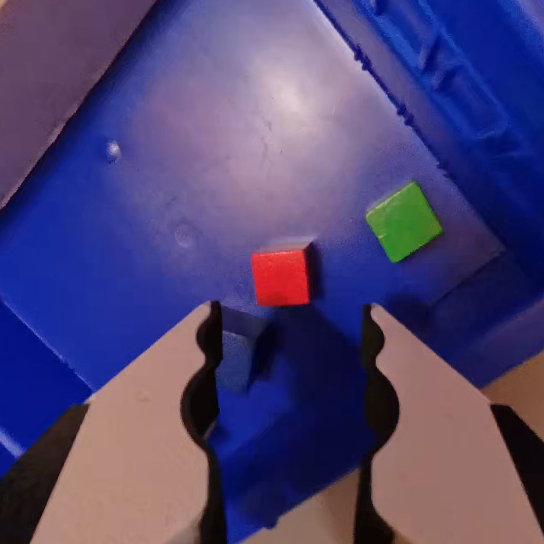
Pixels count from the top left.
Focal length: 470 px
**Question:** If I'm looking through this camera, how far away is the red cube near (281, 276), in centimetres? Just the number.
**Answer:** 17.5

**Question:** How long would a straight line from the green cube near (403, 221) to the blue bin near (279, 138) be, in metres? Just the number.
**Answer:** 0.059

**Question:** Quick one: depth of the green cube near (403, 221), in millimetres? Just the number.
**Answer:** 163

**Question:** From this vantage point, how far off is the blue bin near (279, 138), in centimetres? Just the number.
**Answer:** 18.9

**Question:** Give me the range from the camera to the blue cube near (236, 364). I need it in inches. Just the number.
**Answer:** 7.1

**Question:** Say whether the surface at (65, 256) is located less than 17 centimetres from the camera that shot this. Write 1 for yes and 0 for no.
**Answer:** 0

